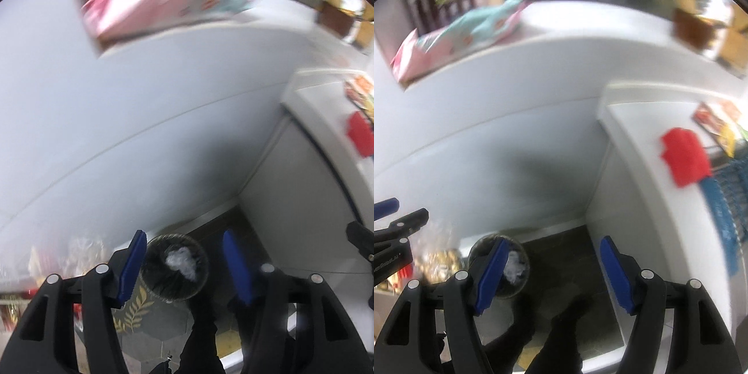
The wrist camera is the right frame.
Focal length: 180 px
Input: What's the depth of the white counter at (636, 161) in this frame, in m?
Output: ~0.248 metres
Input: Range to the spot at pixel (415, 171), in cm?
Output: ~27.4 centimetres
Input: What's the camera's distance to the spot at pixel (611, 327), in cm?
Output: ~71.5 centimetres
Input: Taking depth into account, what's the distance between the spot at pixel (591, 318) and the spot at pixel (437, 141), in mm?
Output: ~1002 millimetres
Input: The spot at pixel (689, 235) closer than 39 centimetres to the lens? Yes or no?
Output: Yes
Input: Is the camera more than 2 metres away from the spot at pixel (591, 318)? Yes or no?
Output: No
